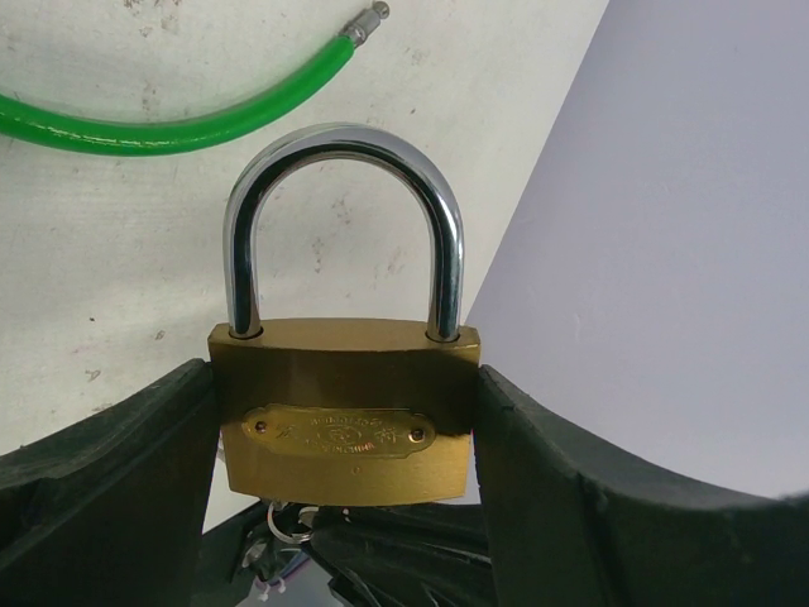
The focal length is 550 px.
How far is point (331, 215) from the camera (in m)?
0.35
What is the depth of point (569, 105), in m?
0.66
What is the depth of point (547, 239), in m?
0.69
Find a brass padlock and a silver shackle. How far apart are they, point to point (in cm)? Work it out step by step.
Brass padlock: pixel (348, 391), depth ≈ 12.9 cm
Silver shackle: pixel (352, 142), depth ≈ 12.0 cm
Gap across the image ≈ 5.6 cm
Depth gap = 12.9 - 12.0 = 0.9 cm
Total distance = √(gap across the image² + depth gap²) = √(5.6² + 0.9²) = 5.7 cm
